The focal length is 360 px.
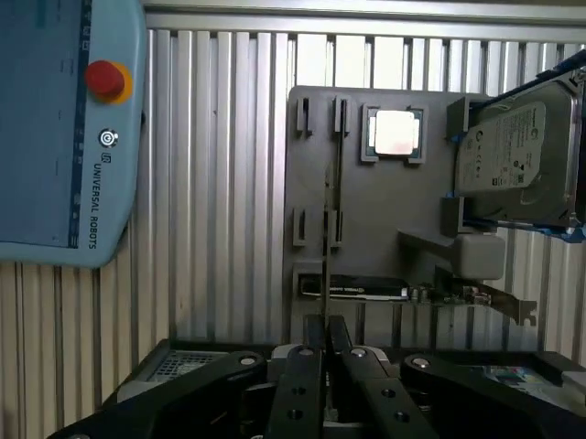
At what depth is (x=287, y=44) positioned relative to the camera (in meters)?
0.367

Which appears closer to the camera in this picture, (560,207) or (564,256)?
(560,207)

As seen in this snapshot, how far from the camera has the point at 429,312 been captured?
0.384 meters

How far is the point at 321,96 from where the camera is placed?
36.3cm

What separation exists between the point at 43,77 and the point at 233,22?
186 mm

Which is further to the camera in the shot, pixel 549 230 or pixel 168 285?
pixel 168 285

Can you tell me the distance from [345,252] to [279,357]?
0.873 feet

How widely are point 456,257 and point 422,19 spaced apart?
269 millimetres

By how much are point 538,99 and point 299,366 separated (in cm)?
26.1

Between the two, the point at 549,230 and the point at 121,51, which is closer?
the point at 549,230

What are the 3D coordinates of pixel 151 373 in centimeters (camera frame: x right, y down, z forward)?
(-12.8, 13.6, 32.4)

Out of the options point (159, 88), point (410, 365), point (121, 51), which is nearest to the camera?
point (410, 365)

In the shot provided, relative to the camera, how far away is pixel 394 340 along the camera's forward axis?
0.385 m

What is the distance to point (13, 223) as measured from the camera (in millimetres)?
336

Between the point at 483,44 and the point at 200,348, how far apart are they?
43.6 cm

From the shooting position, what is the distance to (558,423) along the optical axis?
7.3 cm

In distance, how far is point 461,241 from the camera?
9.37 inches

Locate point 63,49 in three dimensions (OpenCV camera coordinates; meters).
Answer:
(-0.208, -0.159, 0.325)

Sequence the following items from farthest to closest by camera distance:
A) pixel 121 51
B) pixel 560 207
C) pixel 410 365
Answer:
pixel 121 51 → pixel 560 207 → pixel 410 365

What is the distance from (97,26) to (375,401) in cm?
37.5

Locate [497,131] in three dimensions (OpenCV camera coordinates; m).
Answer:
(0.170, -0.077, 0.295)

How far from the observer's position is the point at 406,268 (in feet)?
1.225

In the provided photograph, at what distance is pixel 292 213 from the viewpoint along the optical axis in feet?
1.216
